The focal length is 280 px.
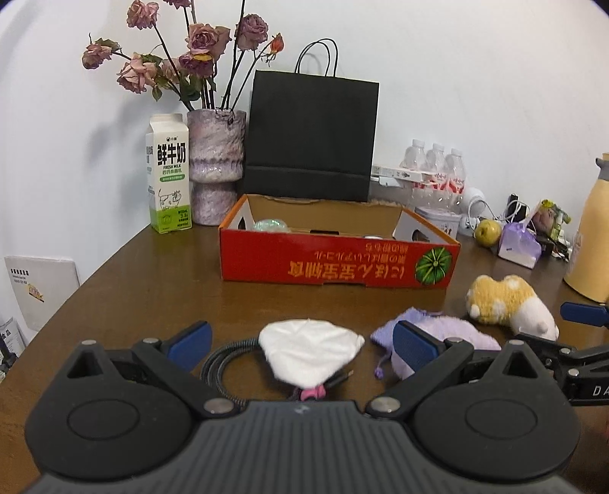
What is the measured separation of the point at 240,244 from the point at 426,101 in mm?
626

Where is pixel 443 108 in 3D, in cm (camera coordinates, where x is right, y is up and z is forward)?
(38.3, 39.2, 63.0)

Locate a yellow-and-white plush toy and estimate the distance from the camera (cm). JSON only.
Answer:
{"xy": [506, 300], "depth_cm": 27.6}

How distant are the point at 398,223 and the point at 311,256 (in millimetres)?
303

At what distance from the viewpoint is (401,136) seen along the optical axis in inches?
25.84

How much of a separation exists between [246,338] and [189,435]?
226 millimetres

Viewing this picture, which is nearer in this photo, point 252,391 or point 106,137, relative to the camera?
point 252,391

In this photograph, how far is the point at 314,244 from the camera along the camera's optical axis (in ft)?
1.141

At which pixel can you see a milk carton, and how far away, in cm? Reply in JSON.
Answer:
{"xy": [168, 173], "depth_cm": 48.2}

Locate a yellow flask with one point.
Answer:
[594,236]

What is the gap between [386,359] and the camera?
247mm

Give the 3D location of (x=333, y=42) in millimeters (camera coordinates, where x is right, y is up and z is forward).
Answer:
(75, 504, 542)

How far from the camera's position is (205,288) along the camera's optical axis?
345mm

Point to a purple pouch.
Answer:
(438,331)

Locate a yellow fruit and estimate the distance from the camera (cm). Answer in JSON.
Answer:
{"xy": [488, 232], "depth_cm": 58.3}

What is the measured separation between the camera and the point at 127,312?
0.276m

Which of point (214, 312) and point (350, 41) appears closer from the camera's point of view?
point (214, 312)

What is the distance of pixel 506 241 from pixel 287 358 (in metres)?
0.592

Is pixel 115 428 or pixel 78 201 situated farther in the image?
pixel 78 201

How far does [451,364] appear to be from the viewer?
0.251 feet

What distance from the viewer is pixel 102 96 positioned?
1.716 ft

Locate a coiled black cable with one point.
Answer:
(225, 357)

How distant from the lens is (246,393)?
0.658ft
